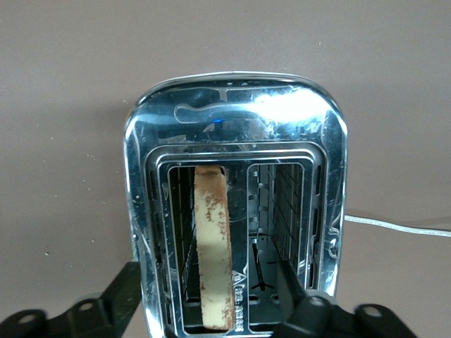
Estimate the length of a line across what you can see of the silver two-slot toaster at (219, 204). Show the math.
Actual size ≈ 14.7 cm
Edge pixels: (128, 206), (343, 203)
Size in pixels = √((343 - 128)² + (206 - 203)²) = 215 px
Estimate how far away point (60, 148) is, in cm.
35.4
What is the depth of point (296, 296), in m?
0.12
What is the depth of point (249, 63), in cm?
32.6
